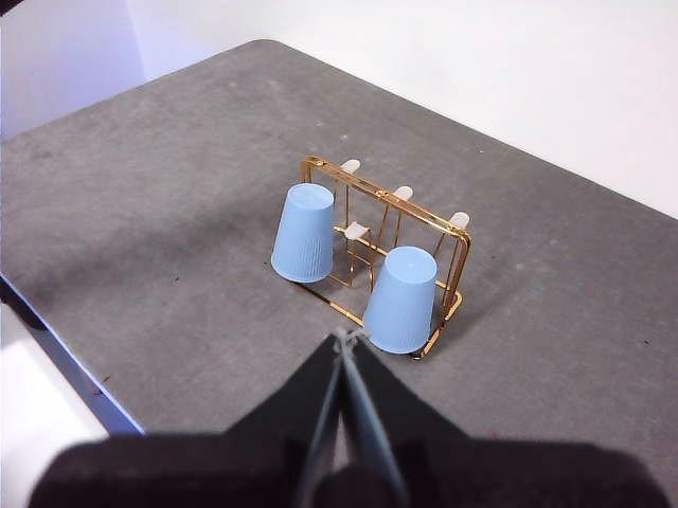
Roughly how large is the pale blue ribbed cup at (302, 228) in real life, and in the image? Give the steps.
Physical size ≈ 12.0 cm
Endpoints: (301, 282), (303, 183)
Size in pixels = √((303 - 301)² + (282 - 183)²) = 99 px
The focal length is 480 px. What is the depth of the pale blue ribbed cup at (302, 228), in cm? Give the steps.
Depth = focal length × physical size / size in pixels = 480 × 12.0 / 99 = 58.2 cm
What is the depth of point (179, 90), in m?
0.954
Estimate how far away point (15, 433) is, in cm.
50.7
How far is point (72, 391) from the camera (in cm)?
54.3
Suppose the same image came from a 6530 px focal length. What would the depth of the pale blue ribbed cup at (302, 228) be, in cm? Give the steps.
Depth = focal length × physical size / size in pixels = 6530 × 12.0 / 99 = 791.5 cm
